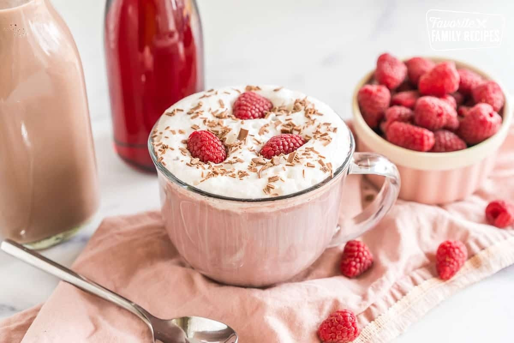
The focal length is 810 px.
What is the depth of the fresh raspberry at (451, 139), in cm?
47.8
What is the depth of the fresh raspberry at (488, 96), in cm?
49.5
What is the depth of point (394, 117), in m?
0.49
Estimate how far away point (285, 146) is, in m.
0.40
